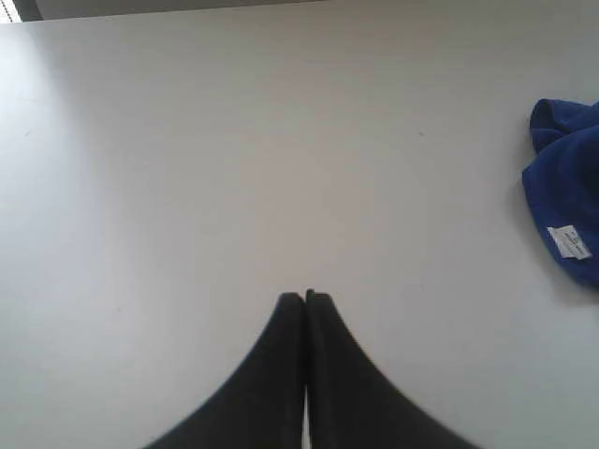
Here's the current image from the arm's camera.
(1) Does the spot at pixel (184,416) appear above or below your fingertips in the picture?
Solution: below
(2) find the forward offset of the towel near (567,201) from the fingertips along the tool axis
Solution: 0.191 m
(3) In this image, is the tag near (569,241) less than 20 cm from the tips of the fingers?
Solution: no
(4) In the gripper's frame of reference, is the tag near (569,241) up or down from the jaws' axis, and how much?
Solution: 0.053 m down
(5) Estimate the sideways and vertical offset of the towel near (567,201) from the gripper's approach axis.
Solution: 0.178 m right; 0.036 m down
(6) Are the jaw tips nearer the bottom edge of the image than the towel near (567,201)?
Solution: yes
